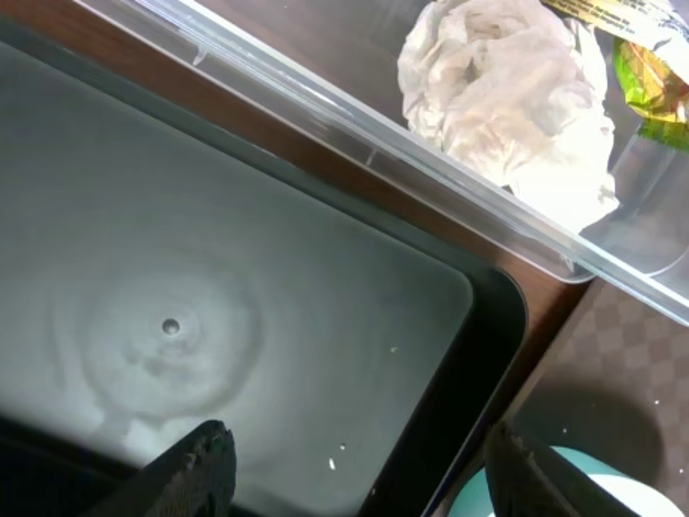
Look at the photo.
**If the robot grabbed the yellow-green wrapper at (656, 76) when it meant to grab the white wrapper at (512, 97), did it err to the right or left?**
right

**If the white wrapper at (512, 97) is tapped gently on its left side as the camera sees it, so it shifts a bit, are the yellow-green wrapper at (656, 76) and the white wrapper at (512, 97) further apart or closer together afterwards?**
closer together

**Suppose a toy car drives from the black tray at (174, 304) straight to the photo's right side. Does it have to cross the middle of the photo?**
yes

